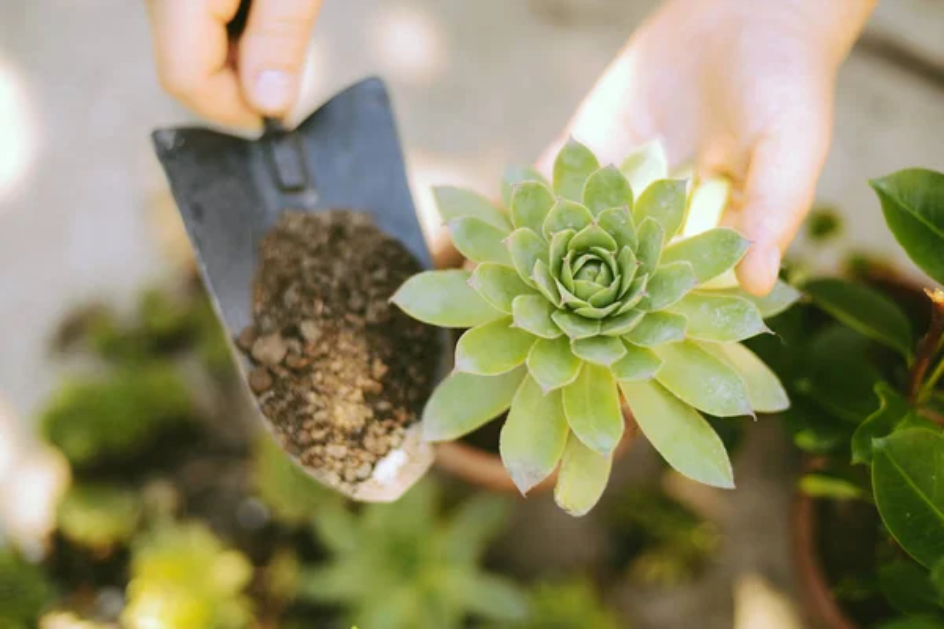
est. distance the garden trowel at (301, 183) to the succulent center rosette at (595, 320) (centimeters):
13.8
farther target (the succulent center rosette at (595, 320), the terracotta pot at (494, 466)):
terracotta pot
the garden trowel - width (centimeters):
8.1
